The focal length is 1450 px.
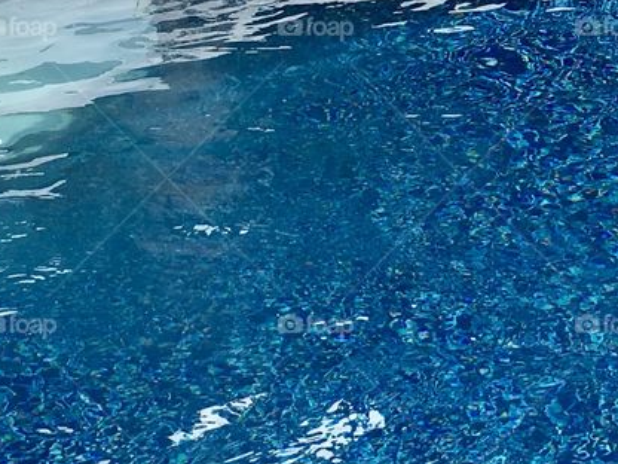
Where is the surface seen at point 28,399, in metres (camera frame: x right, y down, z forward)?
(-0.82, 0.49, 4.27)

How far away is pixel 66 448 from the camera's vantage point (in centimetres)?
408

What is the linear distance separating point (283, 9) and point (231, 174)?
161cm

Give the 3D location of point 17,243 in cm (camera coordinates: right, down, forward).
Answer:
(-103, 4, 510)

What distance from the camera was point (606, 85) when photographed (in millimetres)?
6076

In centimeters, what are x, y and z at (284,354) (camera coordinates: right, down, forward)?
(-8, 37, 445)

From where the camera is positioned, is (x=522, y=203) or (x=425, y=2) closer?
(x=522, y=203)

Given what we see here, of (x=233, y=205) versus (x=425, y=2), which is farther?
(x=425, y=2)

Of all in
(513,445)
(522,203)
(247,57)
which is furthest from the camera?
(247,57)

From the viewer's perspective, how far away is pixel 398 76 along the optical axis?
624 centimetres

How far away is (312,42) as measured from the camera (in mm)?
6563

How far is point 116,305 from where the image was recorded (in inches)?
186

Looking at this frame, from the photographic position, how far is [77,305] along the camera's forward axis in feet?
15.5

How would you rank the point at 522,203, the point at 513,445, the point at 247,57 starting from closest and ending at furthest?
the point at 513,445, the point at 522,203, the point at 247,57

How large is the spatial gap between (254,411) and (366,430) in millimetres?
331

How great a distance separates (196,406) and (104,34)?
2.89m

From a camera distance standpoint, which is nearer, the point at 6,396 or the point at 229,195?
the point at 6,396

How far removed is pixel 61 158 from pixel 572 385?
2352 millimetres

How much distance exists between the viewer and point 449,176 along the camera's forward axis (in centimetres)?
542

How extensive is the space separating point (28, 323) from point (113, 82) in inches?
73.1

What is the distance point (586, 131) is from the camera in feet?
18.7

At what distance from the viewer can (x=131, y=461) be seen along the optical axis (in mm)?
4025

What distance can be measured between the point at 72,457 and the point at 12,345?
61cm
